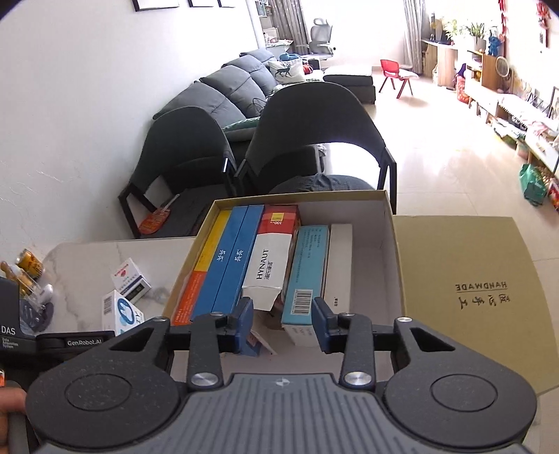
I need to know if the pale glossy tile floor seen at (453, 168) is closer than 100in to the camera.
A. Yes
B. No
A.
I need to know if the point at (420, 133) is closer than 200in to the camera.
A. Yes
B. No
A.
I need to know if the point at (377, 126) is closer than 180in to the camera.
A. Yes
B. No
A.
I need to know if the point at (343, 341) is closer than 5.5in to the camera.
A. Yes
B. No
A.
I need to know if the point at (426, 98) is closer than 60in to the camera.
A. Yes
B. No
B.
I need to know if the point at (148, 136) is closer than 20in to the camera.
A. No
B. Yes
A.
